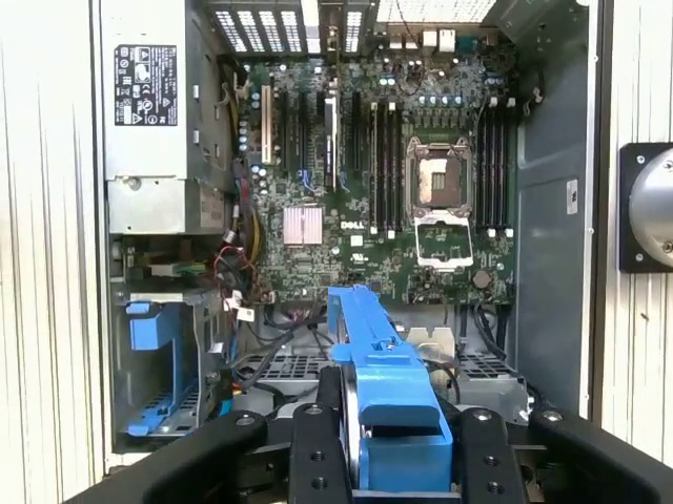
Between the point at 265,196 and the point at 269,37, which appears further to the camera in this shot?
the point at 265,196

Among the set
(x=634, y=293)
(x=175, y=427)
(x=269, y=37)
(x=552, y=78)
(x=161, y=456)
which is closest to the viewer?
(x=161, y=456)

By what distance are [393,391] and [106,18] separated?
0.374 m

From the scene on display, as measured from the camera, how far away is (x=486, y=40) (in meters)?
0.459

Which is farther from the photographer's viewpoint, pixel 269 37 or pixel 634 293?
pixel 634 293

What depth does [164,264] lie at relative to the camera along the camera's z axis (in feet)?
1.333

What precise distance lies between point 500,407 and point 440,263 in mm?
158

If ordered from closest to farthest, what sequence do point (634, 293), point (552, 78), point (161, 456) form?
point (161, 456) → point (552, 78) → point (634, 293)

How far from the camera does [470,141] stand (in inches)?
19.04

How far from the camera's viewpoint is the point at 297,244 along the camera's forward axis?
1.590 ft

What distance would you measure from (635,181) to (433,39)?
305mm

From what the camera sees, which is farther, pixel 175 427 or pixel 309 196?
pixel 309 196

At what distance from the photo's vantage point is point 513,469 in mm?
79

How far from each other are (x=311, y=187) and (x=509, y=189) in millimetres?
231

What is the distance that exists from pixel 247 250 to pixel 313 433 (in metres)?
0.345

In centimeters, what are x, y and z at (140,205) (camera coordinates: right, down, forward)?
(-15.9, -4.3, 33.7)

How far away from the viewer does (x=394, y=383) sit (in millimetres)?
102

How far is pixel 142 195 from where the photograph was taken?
337 mm

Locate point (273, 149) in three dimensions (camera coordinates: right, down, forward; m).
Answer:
(-0.071, -0.125, 0.479)

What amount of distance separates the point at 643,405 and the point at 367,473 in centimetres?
59.7

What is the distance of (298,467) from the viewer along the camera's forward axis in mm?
81

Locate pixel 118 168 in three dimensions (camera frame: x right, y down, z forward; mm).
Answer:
(-176, -72, 334)

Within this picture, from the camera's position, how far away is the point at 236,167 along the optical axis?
42.1 centimetres
